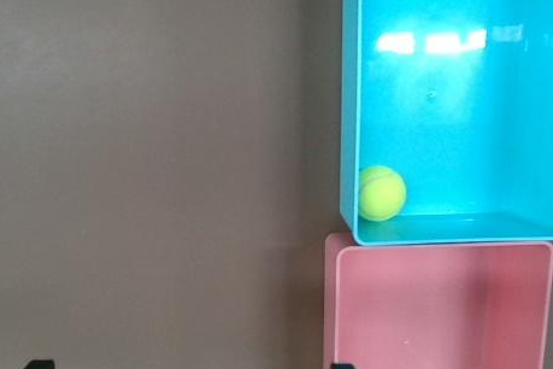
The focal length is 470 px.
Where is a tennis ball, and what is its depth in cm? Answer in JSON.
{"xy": [381, 186], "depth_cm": 53.0}
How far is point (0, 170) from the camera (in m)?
0.584
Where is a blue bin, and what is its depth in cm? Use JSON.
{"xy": [469, 17], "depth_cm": 55.5}
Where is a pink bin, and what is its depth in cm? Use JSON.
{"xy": [439, 324], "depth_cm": 62.1}
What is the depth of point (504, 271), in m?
0.594
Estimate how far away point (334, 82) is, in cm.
56.7
